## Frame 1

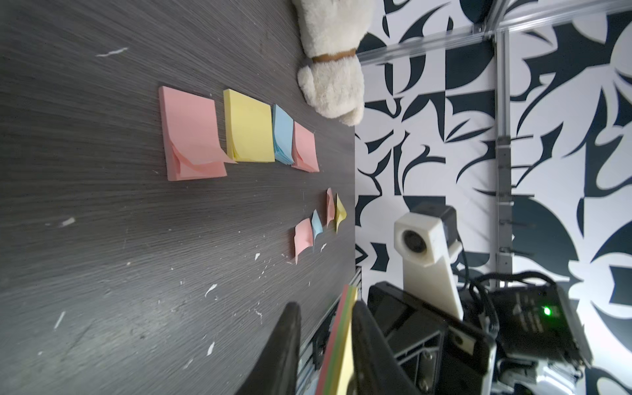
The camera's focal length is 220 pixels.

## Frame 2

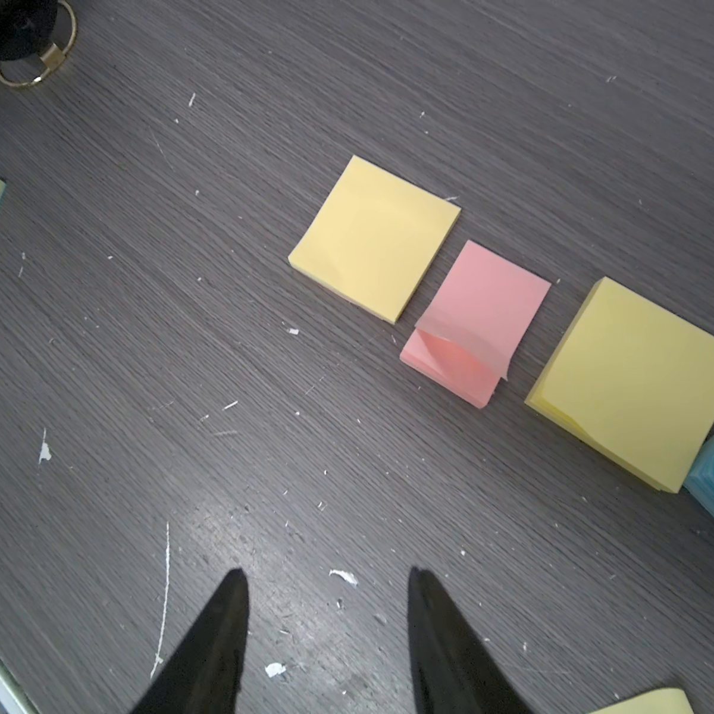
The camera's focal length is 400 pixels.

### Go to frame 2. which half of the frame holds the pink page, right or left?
Right

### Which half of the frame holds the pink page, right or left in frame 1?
Left

